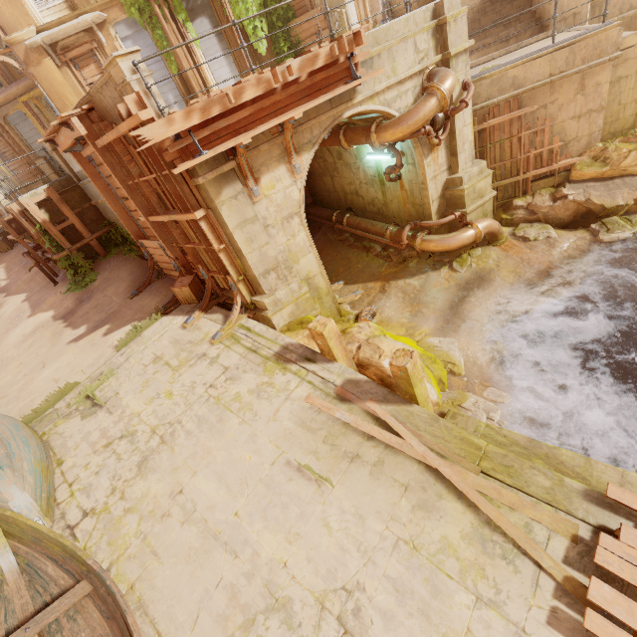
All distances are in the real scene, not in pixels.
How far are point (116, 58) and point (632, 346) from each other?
1200 centimetres

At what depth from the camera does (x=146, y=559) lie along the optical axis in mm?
4879

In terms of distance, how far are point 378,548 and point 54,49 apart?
2007 cm

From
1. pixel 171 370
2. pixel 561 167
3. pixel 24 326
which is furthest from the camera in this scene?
pixel 24 326

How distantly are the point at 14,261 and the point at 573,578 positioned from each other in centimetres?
2303

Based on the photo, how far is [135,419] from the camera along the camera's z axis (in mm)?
6816

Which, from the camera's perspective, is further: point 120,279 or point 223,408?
point 120,279

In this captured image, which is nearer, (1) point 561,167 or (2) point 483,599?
(2) point 483,599

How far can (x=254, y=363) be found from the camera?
23.5 feet

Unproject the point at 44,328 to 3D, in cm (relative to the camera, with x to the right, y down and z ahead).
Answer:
(-920, 35, 1069)

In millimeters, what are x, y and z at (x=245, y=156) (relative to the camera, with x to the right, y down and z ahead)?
(-1488, -3289, 6477)

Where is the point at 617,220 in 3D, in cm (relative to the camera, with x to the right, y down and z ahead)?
(877, -288, 934)

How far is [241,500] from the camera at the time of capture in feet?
17.1

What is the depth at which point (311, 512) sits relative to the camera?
4.86 meters

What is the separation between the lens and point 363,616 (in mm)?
3920

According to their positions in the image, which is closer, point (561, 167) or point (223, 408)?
point (223, 408)

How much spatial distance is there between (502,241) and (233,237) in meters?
8.45

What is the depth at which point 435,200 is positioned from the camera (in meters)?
9.81

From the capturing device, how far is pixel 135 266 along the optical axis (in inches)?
454

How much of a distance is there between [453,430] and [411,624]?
258cm

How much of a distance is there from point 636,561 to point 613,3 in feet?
48.0

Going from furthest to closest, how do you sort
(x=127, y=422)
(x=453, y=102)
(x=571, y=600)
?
(x=453, y=102) → (x=127, y=422) → (x=571, y=600)

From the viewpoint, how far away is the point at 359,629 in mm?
3848
